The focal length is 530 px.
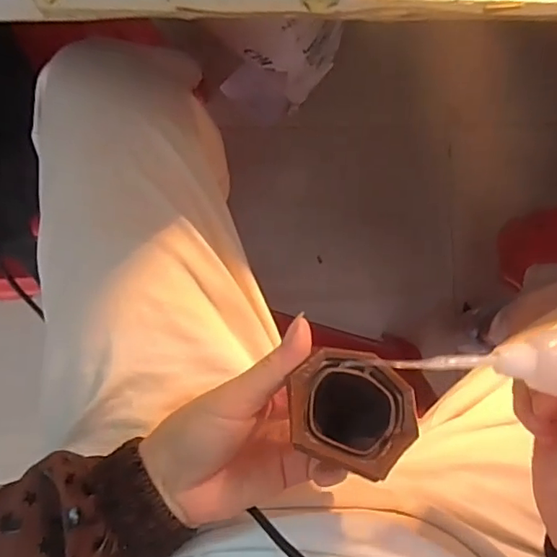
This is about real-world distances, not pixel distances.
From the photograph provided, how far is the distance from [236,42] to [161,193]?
0.57m

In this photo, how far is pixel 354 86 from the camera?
917 mm

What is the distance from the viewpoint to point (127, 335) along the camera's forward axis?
32.6 centimetres

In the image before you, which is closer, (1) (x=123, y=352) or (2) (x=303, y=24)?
(1) (x=123, y=352)

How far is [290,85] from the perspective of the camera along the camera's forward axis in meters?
0.91

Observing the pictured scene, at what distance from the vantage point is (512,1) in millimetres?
245

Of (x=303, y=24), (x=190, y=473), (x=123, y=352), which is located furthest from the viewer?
(x=303, y=24)

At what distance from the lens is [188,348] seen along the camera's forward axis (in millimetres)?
343

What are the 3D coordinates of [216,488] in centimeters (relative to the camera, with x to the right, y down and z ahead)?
(-3.2, 11.1, 28.1)

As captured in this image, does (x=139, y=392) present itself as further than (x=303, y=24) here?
No

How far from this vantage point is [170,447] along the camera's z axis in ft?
0.89

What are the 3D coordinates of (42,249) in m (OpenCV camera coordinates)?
(-0.142, -0.016, 0.354)

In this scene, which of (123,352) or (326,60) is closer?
(123,352)

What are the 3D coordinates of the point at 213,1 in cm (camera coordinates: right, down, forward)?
(-2.7, -12.0, 24.8)

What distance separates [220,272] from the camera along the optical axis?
14.13 inches

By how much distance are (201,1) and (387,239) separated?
0.78 m

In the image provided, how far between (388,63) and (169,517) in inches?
32.44

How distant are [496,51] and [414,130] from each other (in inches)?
7.54

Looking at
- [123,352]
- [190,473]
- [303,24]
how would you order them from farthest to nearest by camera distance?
[303,24], [123,352], [190,473]

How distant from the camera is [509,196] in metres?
0.99

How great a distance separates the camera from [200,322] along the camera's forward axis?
34.9 centimetres

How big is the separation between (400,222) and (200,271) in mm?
696

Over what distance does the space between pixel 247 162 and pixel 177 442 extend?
743 millimetres
